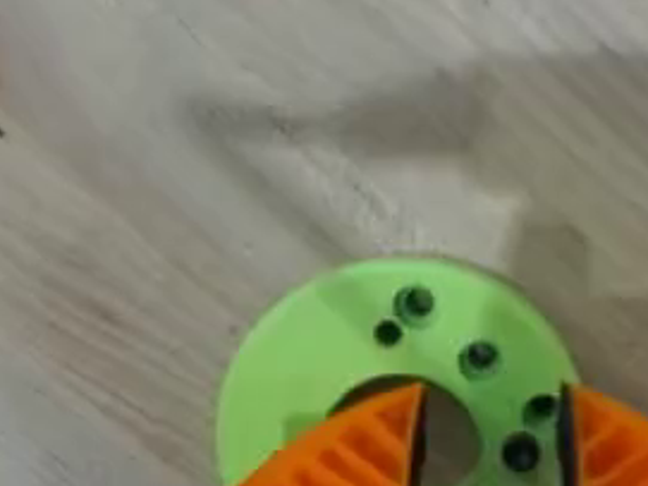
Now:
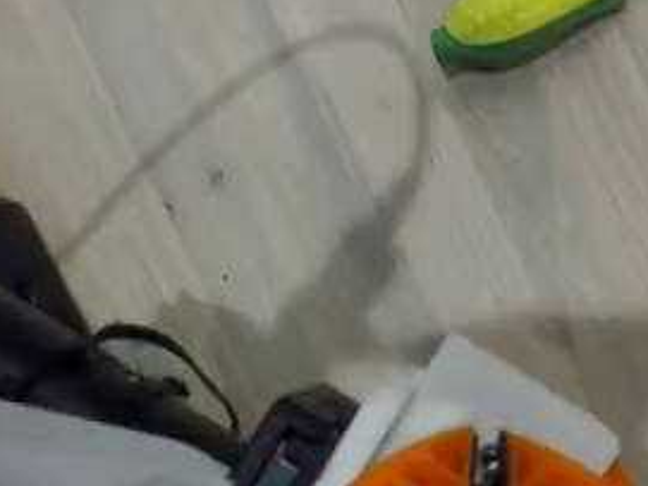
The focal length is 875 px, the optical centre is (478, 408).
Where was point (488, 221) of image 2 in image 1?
out of view
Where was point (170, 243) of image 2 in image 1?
out of view
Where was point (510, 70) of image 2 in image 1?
out of view
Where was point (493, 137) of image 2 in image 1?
out of view
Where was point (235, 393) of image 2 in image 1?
out of view
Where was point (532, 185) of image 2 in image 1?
out of view
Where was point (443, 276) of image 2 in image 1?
out of view
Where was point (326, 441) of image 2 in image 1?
moved
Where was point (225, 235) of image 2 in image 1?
out of view
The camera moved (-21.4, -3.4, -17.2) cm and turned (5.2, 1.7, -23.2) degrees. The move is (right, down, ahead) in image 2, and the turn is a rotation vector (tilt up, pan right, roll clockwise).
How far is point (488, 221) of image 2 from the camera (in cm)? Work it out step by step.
Match in image 1: out of view, so can't triangulate
Depth ≈ 39.9 cm
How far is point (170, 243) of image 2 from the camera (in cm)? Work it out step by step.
Match in image 1: out of view, so can't triangulate
Depth ≈ 40.8 cm
